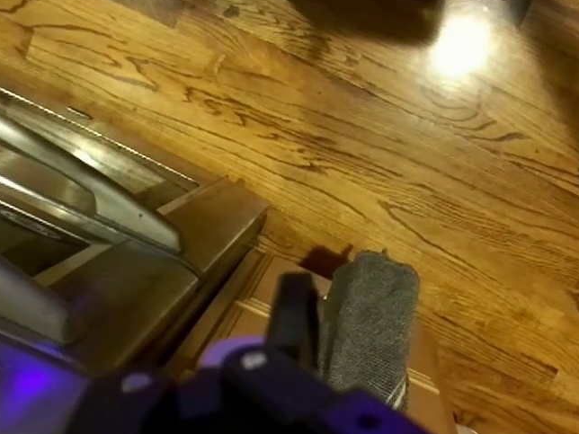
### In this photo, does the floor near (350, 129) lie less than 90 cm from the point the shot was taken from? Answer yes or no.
no

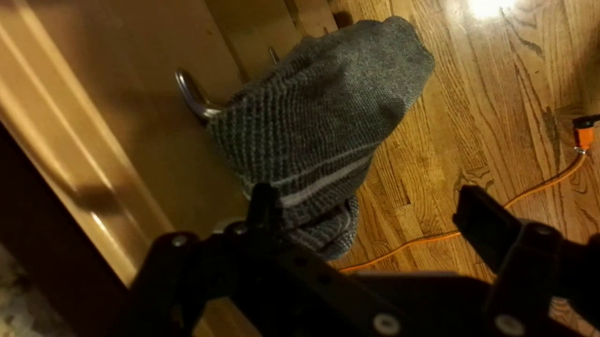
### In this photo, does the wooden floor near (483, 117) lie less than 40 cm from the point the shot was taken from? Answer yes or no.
no

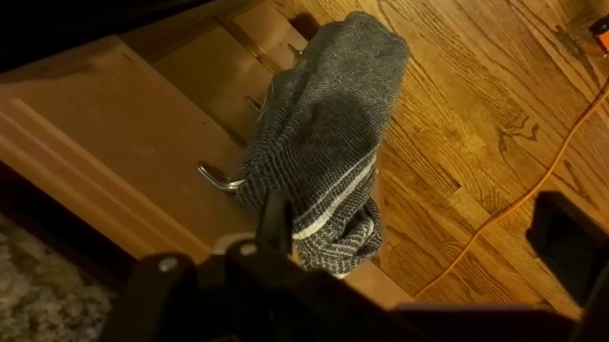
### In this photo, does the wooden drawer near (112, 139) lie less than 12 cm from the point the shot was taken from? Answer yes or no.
no

